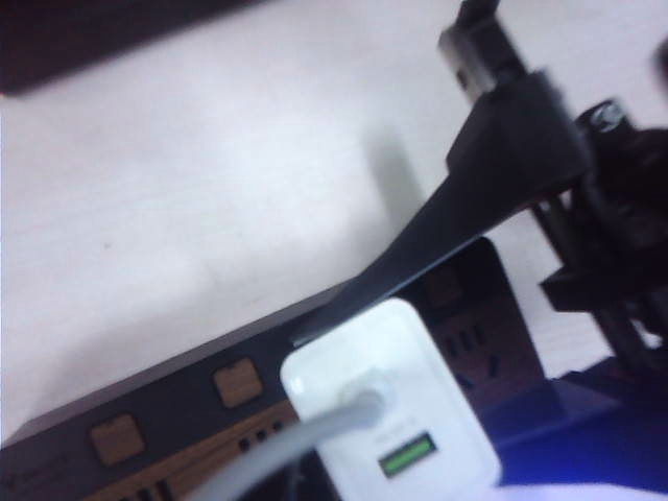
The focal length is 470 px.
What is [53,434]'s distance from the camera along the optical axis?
0.147 metres

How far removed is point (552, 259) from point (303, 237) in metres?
0.118

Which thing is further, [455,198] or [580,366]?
[580,366]

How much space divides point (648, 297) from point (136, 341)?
171 mm

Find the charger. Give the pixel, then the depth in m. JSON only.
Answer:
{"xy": [390, 416], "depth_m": 0.096}

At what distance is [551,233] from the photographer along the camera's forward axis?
0.437ft

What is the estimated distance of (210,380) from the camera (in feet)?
0.516

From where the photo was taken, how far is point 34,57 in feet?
0.527

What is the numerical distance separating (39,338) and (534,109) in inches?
7.20

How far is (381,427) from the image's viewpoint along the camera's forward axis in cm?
9.6

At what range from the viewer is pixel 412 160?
0.682ft

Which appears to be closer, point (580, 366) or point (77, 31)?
point (77, 31)

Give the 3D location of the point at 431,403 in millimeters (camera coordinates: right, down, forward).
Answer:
(18, 31, 97)

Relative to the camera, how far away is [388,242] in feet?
0.677

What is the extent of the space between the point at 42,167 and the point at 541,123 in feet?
0.561

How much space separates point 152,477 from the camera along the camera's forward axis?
0.500ft

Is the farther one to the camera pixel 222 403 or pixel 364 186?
pixel 364 186

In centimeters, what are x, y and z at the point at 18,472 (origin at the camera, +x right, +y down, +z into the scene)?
(-10.0, 6.8, 14.5)
